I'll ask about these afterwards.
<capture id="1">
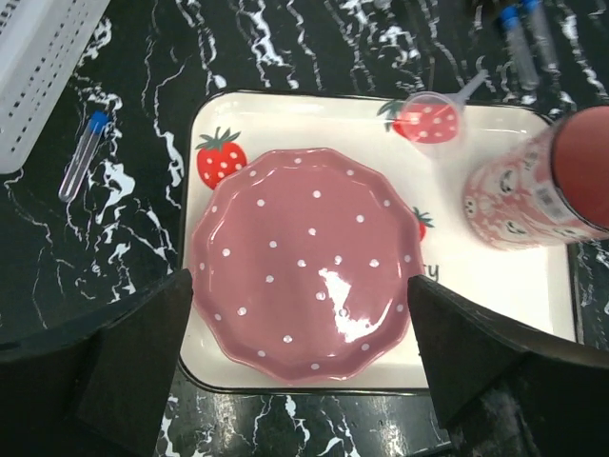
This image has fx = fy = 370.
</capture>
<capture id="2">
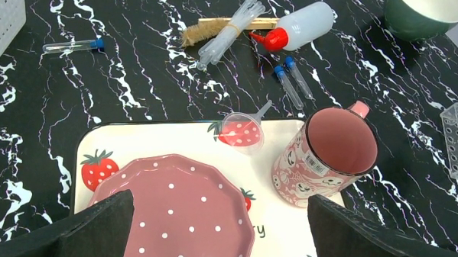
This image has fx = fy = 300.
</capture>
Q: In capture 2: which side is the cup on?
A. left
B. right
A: B.
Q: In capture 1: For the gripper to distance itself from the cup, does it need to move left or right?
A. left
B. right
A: A.
